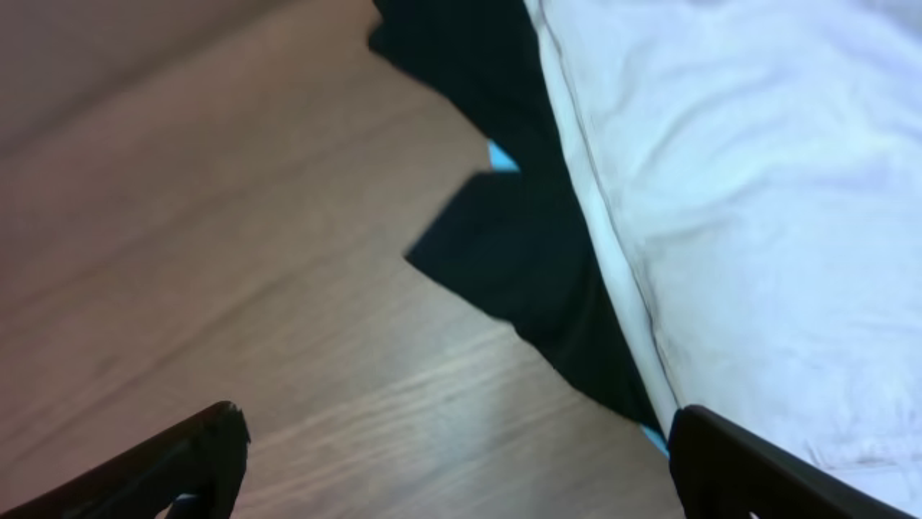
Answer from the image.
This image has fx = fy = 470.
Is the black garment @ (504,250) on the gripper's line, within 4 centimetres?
No.
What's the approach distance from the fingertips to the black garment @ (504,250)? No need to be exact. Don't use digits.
Twenty-six centimetres.
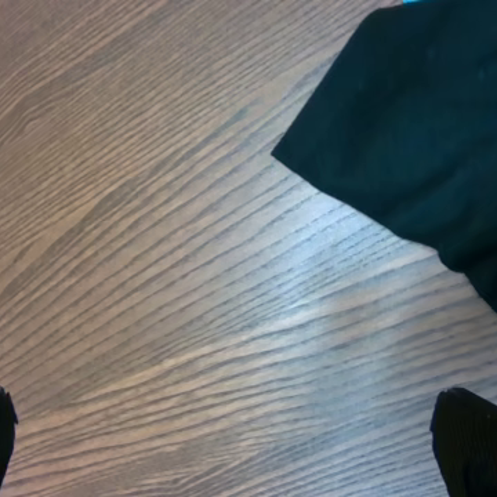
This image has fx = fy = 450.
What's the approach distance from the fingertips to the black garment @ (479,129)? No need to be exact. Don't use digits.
Fourteen centimetres.
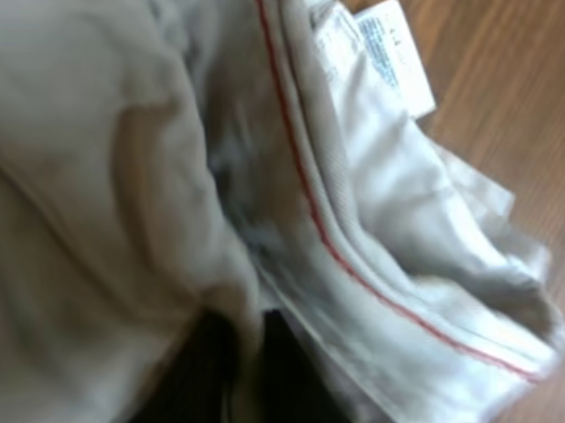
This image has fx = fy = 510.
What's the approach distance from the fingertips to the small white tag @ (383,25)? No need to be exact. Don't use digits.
Ten centimetres.
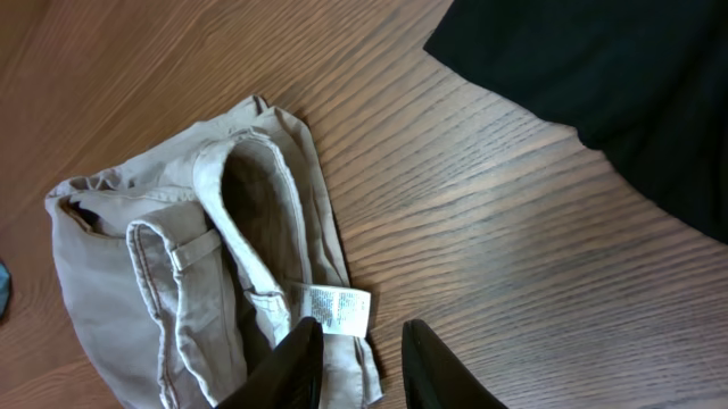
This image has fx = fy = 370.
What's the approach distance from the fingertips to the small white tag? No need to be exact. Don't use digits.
Fourteen centimetres.
